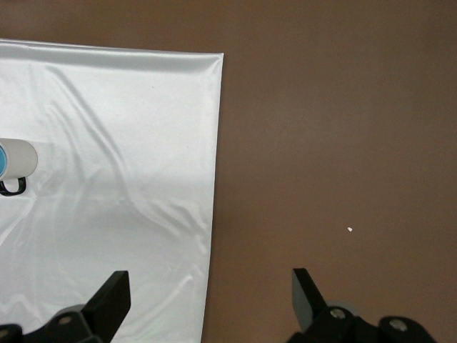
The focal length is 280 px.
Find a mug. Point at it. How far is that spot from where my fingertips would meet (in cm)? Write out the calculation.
Where the fingertips would meet: pixel (211, 273), depth ≈ 16.4 cm
Mug: pixel (21, 158), depth ≈ 59.5 cm
Ahead = object depth - fingertip depth = 59.5 - 16.4 = 43.1 cm
Right of the fingertips ≈ -44.2 cm
Down from the fingertips ≈ -9.1 cm
Total distance = √(ahead² + right² + down²) = √(43.1² + (-44.2)² + (-9.1)²) = 62.4 cm
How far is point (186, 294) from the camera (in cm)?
63.4
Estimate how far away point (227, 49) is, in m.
0.584
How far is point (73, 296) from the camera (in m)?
0.653
